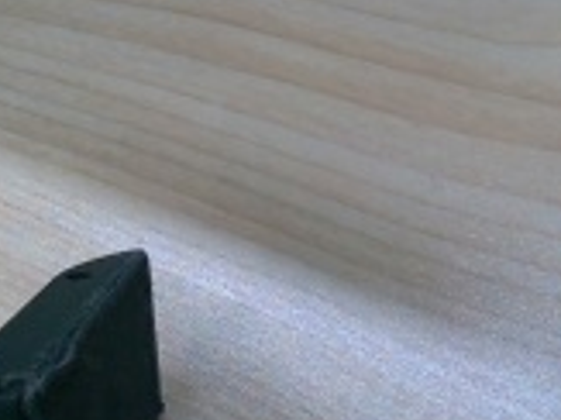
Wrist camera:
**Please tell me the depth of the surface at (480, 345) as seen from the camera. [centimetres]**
10.7 centimetres.

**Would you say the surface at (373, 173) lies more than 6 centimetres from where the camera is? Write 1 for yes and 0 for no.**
1

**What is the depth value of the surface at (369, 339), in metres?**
It's 0.109 metres away.

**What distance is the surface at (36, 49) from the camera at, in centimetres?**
14.6 centimetres.

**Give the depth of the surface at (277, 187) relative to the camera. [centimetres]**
It's roughly 12.5 centimetres from the lens.

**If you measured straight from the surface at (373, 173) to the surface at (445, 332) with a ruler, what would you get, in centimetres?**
About 3.0 centimetres, straight-line.

